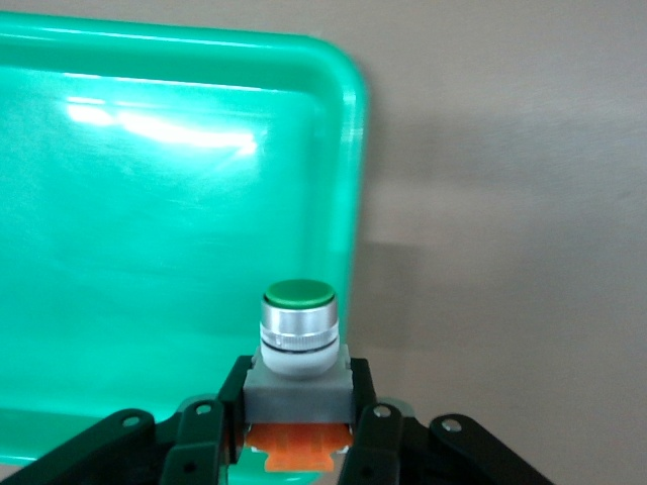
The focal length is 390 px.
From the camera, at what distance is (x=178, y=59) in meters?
0.180

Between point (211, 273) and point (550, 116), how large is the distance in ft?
0.653

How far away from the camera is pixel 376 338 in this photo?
0.235 m

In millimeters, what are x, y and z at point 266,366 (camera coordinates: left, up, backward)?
(22, -43, -140)

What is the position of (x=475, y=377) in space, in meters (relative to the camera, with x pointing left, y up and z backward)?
(-0.092, -0.081, -0.241)

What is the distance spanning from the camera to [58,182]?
0.213 m

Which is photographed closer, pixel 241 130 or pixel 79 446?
pixel 79 446

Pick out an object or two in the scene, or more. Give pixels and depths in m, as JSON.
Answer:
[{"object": "green tray", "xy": [151, 254], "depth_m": 0.223}]

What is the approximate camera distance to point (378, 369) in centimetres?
24.1

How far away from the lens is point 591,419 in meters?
0.247

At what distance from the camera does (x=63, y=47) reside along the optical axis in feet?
0.594

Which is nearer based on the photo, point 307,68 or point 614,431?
point 307,68

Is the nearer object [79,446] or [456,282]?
[79,446]

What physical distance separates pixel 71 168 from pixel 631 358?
34.1cm

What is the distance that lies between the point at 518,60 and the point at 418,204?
0.278 ft

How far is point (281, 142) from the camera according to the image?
8.02 inches

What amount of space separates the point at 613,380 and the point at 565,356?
36mm

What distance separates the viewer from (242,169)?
0.208m
